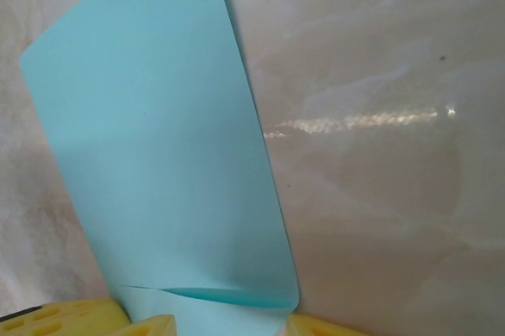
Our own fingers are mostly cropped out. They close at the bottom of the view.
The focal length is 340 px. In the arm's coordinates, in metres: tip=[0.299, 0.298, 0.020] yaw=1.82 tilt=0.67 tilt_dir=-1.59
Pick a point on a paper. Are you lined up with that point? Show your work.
Paper: pixel (136, 78)
Going straight down, the gripper lands at: (251, 314)
Offset right in the picture ≈ -0.040 m
Offset up in the picture ≈ 0.068 m
Picture right, in the arm's axes = (cos(yaw), sin(yaw)) = (cos(1.82), sin(1.82)) = (-0.247, 0.969)
Picture up, in the arm's axes = (-sin(yaw), cos(yaw)) = (-0.969, -0.247)
Move = offset right * picture right + offset up * picture up = -0.040 * (-0.247, 0.969) + 0.068 * (-0.969, -0.247) = (-0.056, -0.056) m
Target = tip + move = (0.299, 0.298) + (-0.056, -0.056) = (0.243, 0.242) m
Distance to move = sqrt((-0.056)^2 + (-0.056)^2) = 0.079 m
Lined up (within 0.02 m)? 0.079 >= 0.02, so no
